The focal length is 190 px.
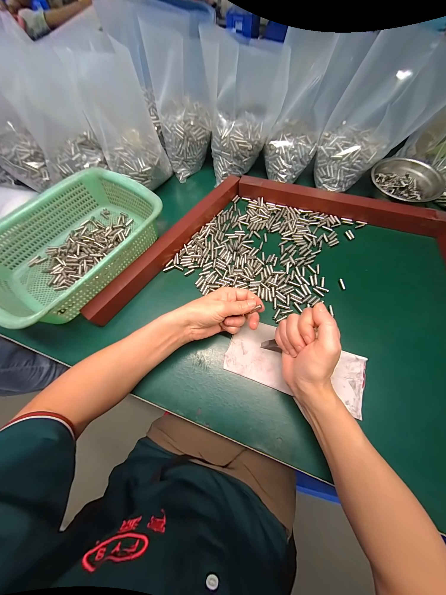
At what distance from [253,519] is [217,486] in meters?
0.078

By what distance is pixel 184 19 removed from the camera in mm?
344

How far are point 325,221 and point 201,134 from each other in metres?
0.323

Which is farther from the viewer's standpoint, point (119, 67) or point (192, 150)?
point (192, 150)

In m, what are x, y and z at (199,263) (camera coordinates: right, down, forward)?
(-0.045, -0.066, 0.367)

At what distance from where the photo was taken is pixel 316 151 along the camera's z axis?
392 millimetres

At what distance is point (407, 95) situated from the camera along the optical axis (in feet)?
0.985

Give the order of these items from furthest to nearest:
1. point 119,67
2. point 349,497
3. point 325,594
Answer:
1. point 325,594
2. point 119,67
3. point 349,497

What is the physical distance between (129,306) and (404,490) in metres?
0.410

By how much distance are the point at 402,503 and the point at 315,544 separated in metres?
0.386

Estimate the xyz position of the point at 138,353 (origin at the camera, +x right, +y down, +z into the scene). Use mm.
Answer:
(-110, 72, 247)

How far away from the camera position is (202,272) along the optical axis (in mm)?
357

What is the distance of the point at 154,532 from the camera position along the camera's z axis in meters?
0.178

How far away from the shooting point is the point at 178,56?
31.2 cm

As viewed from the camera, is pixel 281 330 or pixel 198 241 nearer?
pixel 281 330

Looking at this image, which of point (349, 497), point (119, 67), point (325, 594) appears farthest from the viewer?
point (325, 594)

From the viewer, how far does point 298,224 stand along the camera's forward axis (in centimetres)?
39.3

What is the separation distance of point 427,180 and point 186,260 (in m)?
0.494

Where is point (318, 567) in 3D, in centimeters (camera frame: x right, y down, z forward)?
(19.0, 53.4, 37.9)

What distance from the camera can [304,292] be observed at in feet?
1.089

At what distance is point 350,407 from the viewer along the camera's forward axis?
25.6cm

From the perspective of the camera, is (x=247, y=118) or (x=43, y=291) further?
(x=247, y=118)

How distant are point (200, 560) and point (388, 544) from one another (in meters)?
0.172
